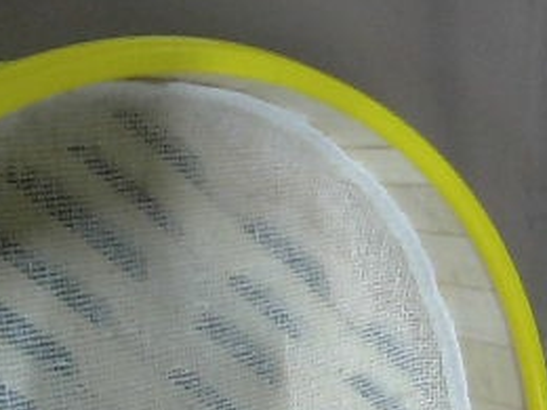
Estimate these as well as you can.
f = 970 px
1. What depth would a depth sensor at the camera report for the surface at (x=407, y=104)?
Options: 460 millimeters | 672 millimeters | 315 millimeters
315 millimeters
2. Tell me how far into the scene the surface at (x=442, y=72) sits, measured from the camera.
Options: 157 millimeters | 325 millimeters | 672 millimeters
325 millimeters
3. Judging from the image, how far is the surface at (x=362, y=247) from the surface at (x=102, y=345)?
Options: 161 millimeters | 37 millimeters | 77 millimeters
77 millimeters
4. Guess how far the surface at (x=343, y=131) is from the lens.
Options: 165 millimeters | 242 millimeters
242 millimeters
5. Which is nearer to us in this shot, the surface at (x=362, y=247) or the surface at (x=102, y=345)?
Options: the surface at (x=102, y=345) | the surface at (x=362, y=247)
the surface at (x=102, y=345)
